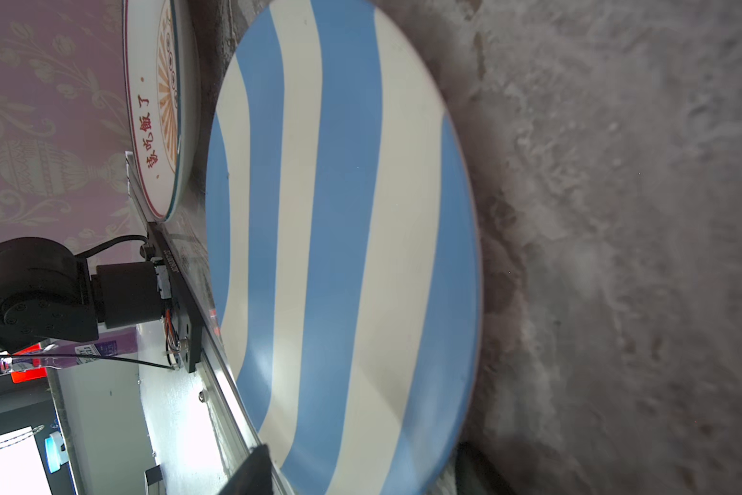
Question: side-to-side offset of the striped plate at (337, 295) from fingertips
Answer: The left/right displacement of the striped plate at (337, 295) relative to the tool tip is 8 millimeters left.

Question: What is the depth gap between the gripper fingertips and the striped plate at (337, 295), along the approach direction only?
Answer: In the gripper's forward direction, the gap from the tips to the striped plate at (337, 295) measures 43 millimeters.

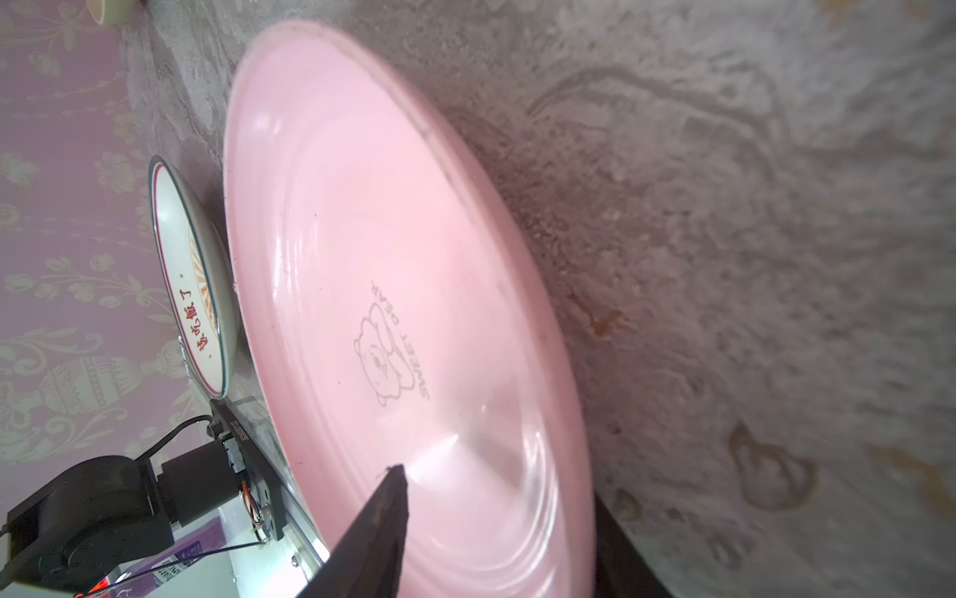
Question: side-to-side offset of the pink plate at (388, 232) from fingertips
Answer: The left/right displacement of the pink plate at (388, 232) relative to the tool tip is 28 millimeters left.

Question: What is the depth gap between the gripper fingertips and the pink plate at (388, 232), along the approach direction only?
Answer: In the gripper's forward direction, the gap from the tips to the pink plate at (388, 232) measures 44 millimeters.

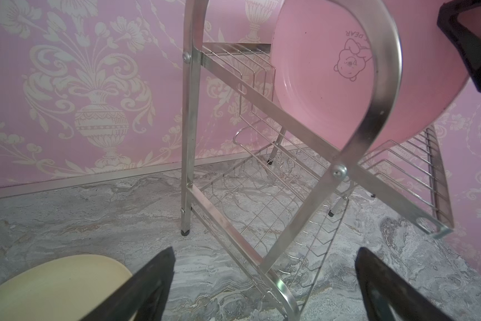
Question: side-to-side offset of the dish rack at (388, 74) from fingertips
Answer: The left/right displacement of the dish rack at (388, 74) relative to the tool tip is 62 millimeters right.

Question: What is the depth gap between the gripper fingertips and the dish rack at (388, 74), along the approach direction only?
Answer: In the gripper's forward direction, the gap from the tips to the dish rack at (388, 74) measures 34 millimeters.

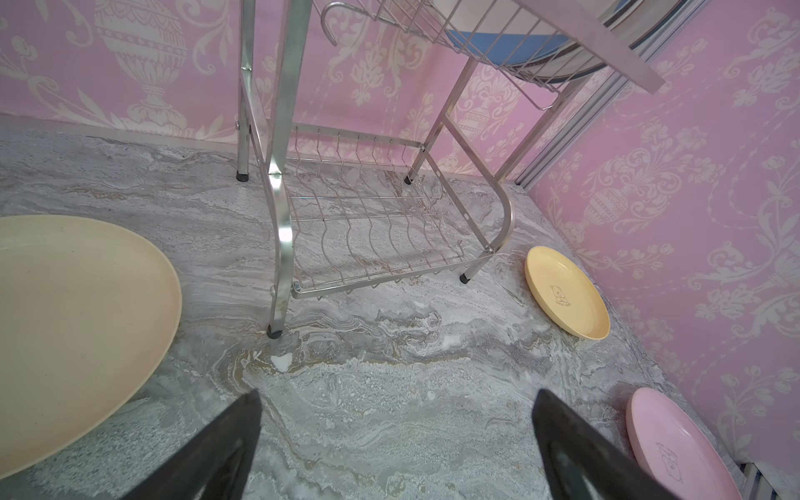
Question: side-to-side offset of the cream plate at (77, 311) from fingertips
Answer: The left/right displacement of the cream plate at (77, 311) relative to the tool tip is 275 millimeters left.

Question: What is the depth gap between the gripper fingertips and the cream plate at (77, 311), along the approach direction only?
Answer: In the gripper's forward direction, the gap from the tips to the cream plate at (77, 311) measures 135 millimeters.

